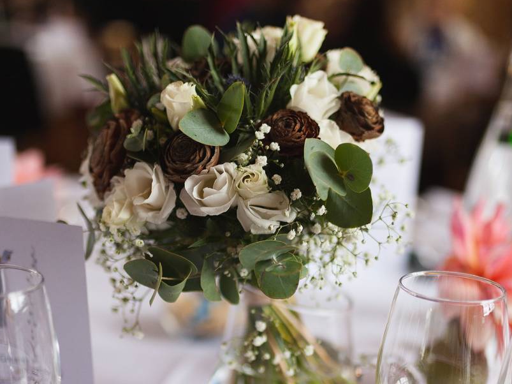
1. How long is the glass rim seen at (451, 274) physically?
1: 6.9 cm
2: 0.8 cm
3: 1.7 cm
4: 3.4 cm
1
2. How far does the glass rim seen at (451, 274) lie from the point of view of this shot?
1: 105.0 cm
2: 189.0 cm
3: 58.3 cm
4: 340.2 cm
3
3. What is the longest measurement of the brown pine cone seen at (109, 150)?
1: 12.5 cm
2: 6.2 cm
2
